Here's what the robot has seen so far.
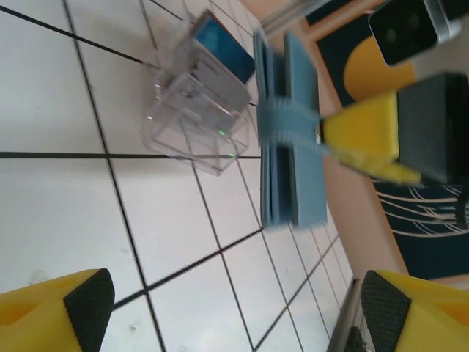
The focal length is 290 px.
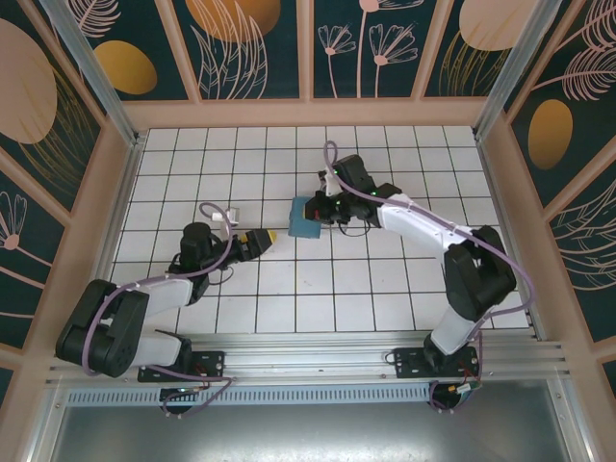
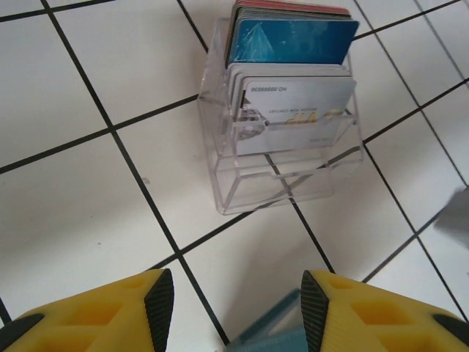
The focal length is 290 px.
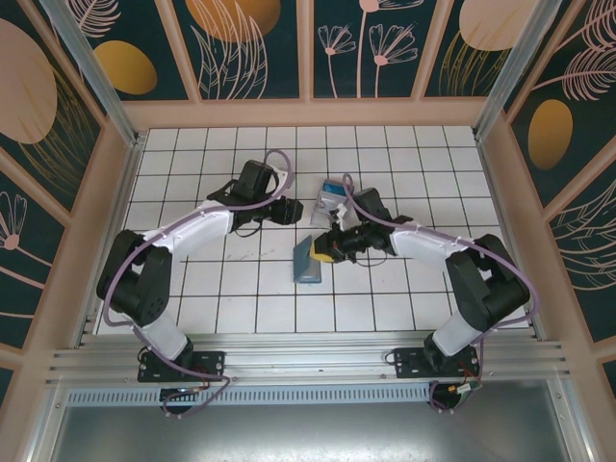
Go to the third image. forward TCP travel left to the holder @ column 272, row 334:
67 mm
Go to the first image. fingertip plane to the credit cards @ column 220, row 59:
239 mm
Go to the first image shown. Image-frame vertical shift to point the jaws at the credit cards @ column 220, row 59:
up
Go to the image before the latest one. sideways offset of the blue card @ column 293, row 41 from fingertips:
right: 36 mm
